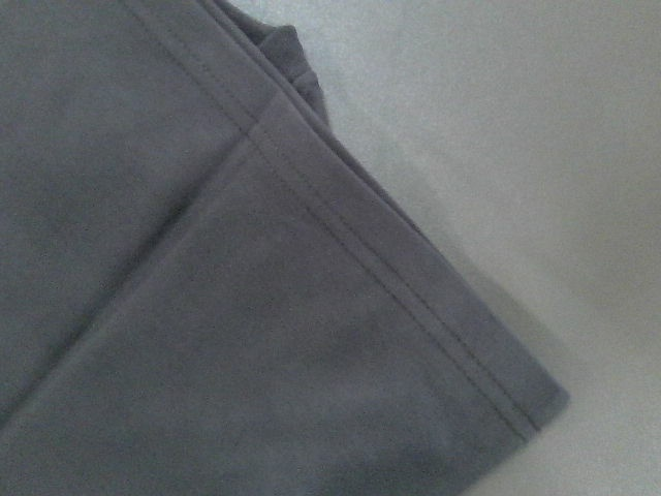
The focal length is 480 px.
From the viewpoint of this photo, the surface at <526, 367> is 15.8 cm away.
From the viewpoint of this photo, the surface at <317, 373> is 16.4 cm away.
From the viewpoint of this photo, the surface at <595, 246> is 16.0 cm away.
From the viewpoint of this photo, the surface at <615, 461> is 15.7 cm away.
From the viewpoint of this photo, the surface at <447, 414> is 15.8 cm away.
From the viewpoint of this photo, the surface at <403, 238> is 16.4 cm away.
